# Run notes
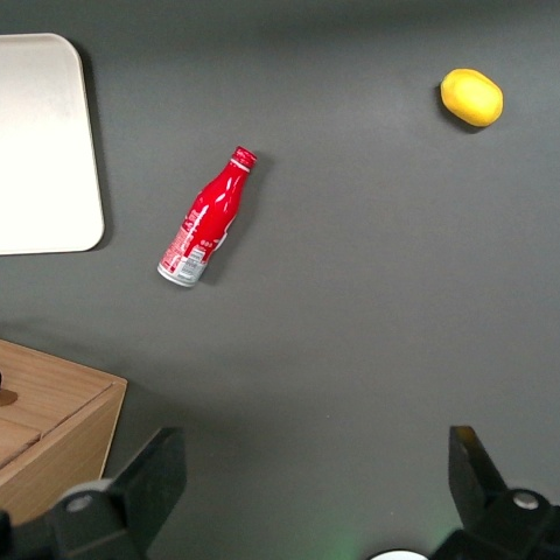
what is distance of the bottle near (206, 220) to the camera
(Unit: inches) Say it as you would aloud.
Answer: Twenty-one inches
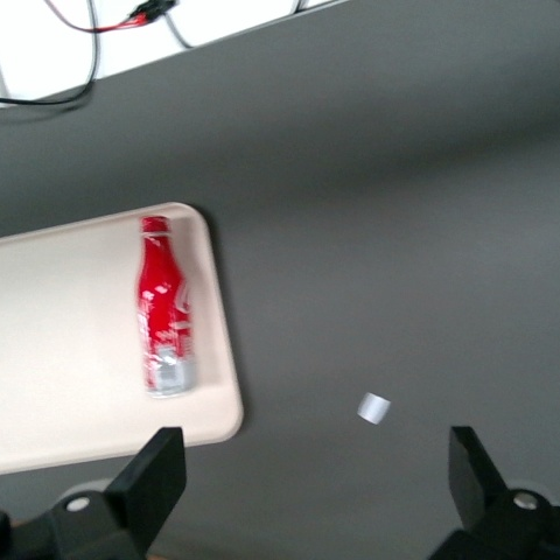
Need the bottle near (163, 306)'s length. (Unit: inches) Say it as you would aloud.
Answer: Eight inches
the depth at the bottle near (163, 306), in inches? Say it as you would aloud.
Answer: Eighteen inches
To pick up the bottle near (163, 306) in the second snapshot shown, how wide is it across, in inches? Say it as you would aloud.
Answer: Two inches
